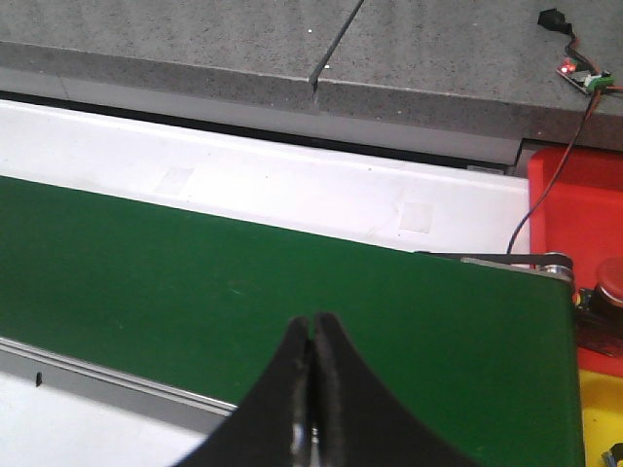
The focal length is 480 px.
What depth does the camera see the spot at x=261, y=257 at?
It's about 375 mm away.
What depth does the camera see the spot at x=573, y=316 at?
It's about 330 mm away.
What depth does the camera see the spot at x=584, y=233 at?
It's about 461 mm away.
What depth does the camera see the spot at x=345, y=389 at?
It's about 79 mm away.
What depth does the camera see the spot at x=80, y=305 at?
It's about 354 mm away.
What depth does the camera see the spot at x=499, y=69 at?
It's about 503 mm away.
